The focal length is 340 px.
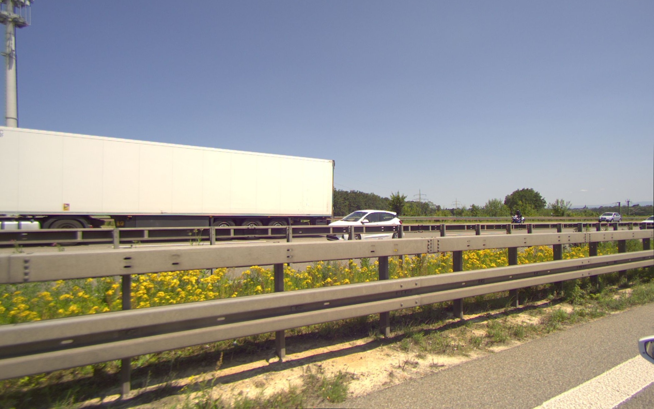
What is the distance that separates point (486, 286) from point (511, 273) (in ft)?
2.12

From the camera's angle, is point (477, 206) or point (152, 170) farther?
point (477, 206)

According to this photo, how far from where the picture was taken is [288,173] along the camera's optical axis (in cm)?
1666

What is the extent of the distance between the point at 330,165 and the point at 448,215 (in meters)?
25.2

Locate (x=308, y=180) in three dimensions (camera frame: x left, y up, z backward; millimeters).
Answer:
(1066, 1329, -17271)

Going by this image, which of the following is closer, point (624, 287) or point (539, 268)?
point (539, 268)

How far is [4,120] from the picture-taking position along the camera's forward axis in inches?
1899

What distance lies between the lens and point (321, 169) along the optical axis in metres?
17.6

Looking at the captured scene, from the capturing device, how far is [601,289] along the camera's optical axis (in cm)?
607

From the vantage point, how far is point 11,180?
1155 cm

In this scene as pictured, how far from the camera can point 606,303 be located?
529cm

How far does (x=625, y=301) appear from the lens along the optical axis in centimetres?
557

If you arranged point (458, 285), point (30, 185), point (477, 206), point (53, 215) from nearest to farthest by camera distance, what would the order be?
1. point (458, 285)
2. point (30, 185)
3. point (53, 215)
4. point (477, 206)

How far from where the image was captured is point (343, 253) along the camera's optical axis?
11.6ft

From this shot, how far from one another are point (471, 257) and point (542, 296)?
142cm

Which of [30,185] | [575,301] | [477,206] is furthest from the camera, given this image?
[477,206]

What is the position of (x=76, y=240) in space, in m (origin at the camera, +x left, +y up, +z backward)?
(3.47, -0.43, -4.59)

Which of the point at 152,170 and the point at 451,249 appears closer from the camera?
the point at 451,249

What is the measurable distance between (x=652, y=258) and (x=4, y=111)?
226ft

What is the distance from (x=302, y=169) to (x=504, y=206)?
48269mm

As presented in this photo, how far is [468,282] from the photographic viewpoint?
14.2 ft

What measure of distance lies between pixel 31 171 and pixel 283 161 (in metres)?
9.56

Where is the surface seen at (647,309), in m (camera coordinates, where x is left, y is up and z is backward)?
(-4.88, -1.52, -5.15)
